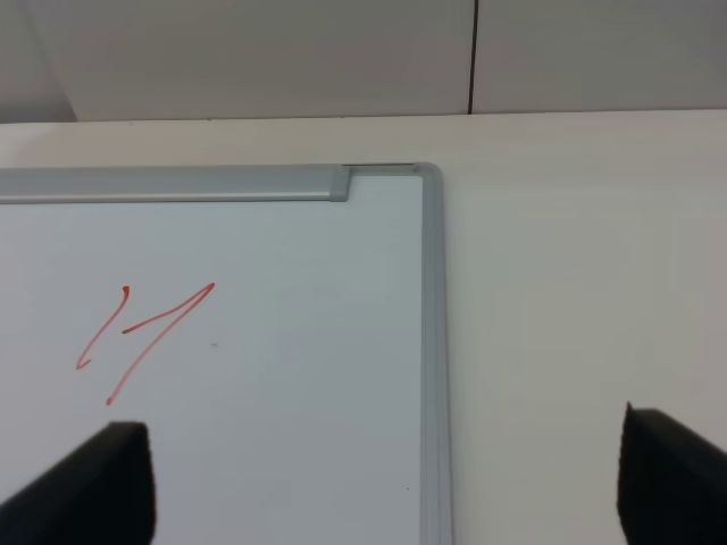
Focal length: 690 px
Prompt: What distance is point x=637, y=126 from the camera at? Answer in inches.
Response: 24.7 in.

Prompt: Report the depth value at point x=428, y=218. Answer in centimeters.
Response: 54.0 cm.

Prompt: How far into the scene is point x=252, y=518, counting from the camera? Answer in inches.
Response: 14.6 in.

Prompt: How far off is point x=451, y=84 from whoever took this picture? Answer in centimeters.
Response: 63.5 cm.

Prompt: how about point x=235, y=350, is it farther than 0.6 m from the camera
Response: No.

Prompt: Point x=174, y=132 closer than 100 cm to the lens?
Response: Yes.

